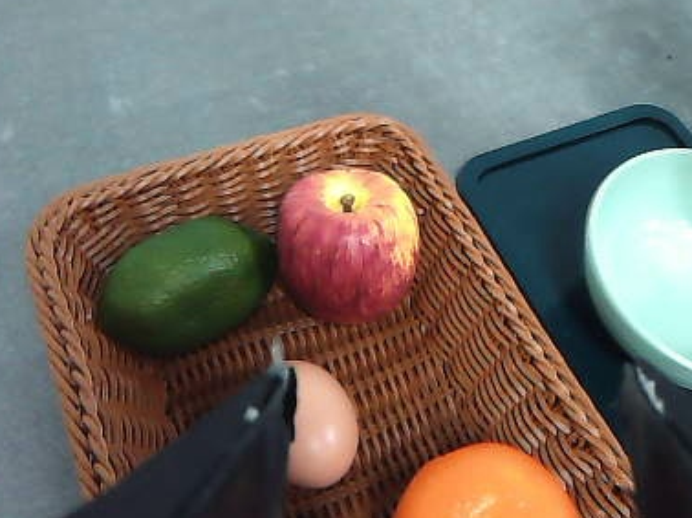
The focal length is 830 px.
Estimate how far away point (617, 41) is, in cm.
62.7
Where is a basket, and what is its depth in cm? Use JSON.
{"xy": [462, 368], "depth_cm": 41.4}
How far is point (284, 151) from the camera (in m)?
0.441
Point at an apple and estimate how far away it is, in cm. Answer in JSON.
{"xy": [346, 235], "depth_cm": 38.3}
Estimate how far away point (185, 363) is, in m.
0.411
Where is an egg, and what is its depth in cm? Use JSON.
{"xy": [323, 447], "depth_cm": 35.4}
